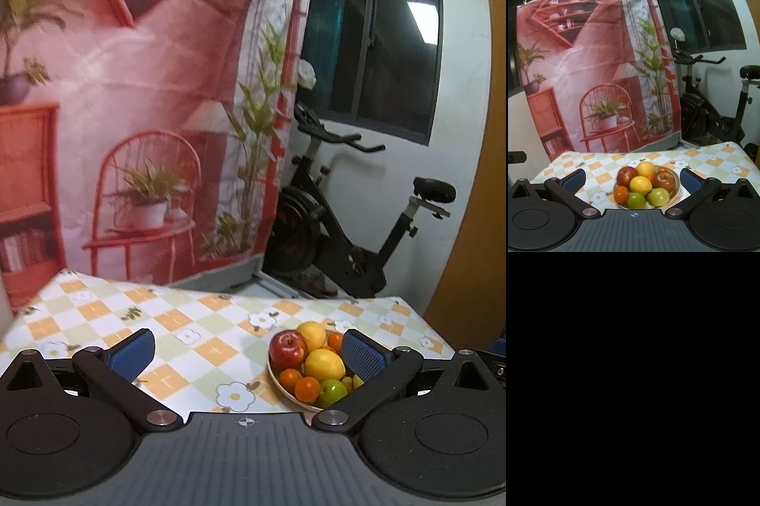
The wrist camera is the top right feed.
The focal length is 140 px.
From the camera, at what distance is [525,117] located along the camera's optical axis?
3.356ft

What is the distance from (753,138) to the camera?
1.004 metres

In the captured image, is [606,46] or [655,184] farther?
[606,46]

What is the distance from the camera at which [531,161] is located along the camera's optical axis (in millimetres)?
1099

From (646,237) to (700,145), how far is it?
148.5 cm

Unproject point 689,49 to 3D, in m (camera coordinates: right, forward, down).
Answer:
(0.684, 1.539, -0.977)

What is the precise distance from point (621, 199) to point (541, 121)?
2.682ft

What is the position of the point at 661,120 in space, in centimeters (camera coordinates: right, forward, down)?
(24.7, 129.5, -5.5)

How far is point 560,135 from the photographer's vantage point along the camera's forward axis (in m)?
0.922

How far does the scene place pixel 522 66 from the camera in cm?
69.8

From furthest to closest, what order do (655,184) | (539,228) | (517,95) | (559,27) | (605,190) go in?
1. (517,95)
2. (559,27)
3. (605,190)
4. (655,184)
5. (539,228)

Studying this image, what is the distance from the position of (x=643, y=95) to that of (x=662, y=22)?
75.9 centimetres

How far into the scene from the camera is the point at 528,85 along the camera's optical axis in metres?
0.748

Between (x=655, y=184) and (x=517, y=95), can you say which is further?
(x=517, y=95)

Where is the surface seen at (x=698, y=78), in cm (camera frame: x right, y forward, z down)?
(57.3, 116.0, -43.0)

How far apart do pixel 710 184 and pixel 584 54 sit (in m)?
1.052

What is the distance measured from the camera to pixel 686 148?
1441mm

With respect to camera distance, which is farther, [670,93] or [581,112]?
[670,93]

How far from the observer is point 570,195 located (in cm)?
6.5

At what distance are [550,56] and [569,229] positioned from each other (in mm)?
1049

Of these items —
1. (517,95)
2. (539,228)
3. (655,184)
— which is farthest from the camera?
(517,95)

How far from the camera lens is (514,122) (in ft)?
3.185

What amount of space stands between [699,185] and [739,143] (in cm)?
123.4
